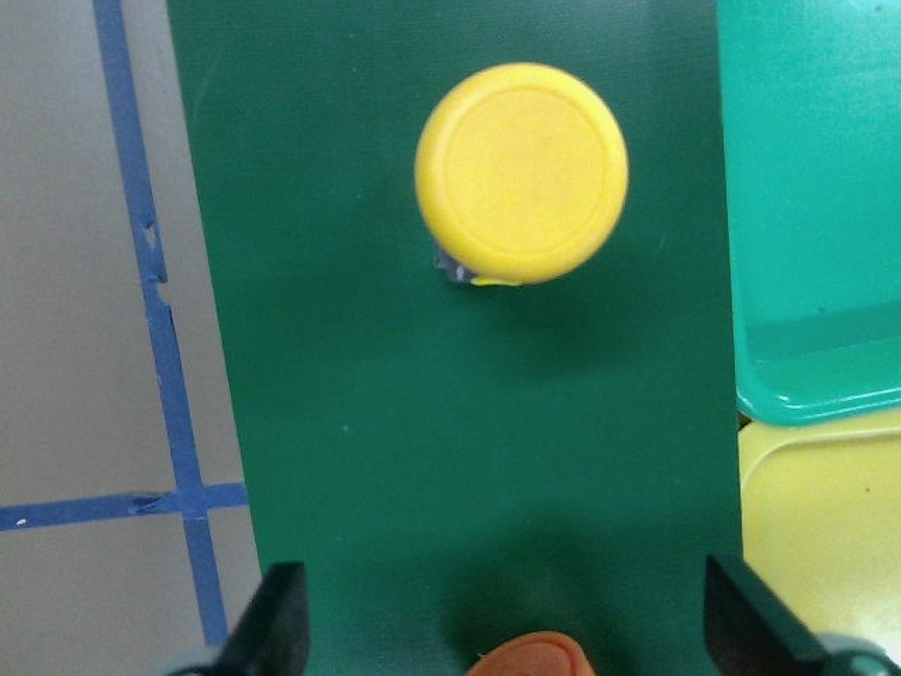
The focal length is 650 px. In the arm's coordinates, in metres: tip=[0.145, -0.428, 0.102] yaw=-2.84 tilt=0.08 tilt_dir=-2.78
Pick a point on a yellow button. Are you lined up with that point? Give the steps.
Yellow button: at (521, 155)
Where the gripper would land: (483, 518)
Error right in the image ≈ 0.002 m
Error up in the image ≈ 0.096 m
Image right, in the arm's axes = (cos(yaw), sin(yaw)) = (cos(-2.84), sin(-2.84)) = (-0.955, -0.297)
Image up, in the arm's axes = (-sin(yaw), cos(yaw)) = (0.297, -0.955)
Move = error right × image right + error up × image up = 0.002 × (-0.955, -0.297) + 0.096 × (0.297, -0.955) = (0.027, -0.092) m
Goal = tip + move = (0.145, -0.428) + (0.027, -0.092) = (0.172, -0.520) m
Distance to move = √(0.027² + (-0.092)²) = 0.096 m
Lined up (within 0.02 m)? 0.096 ≥ 0.02, so no
